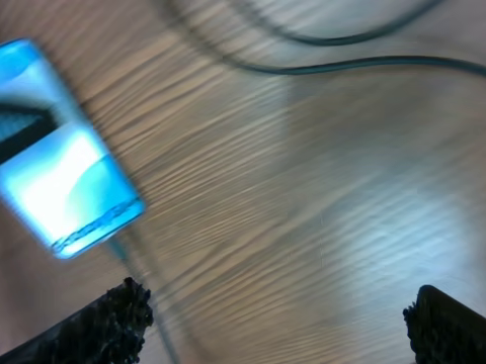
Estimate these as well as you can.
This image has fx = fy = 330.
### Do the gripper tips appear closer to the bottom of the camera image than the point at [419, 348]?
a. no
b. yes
a.

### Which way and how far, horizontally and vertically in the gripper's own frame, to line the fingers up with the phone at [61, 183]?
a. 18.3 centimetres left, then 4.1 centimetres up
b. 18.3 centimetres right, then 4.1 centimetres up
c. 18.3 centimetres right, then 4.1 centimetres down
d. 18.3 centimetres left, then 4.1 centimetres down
d.

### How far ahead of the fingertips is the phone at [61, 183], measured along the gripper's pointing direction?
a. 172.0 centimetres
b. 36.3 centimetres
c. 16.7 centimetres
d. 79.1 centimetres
c.

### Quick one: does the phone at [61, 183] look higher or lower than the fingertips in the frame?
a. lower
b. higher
b.

